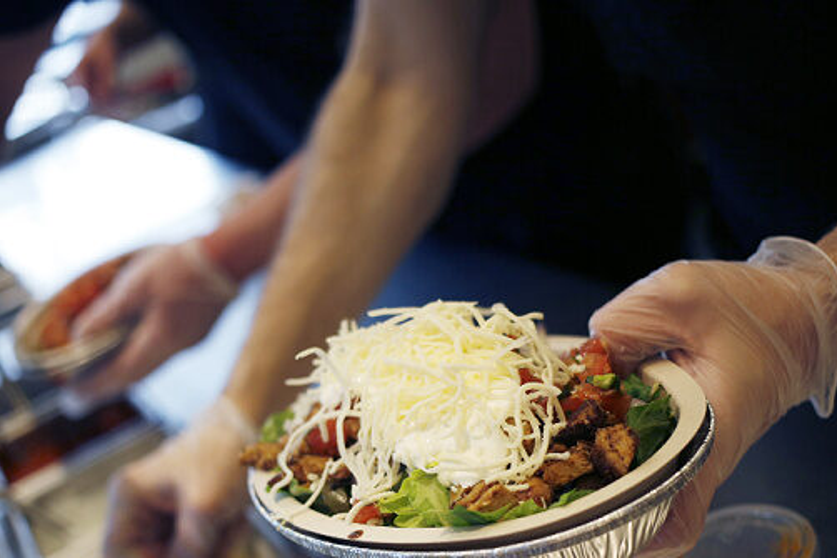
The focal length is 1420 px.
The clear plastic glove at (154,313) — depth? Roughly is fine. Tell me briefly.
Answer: It's 1099 mm away.
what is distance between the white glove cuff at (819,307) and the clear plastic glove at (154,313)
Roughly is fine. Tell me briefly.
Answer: It's about 597 mm.
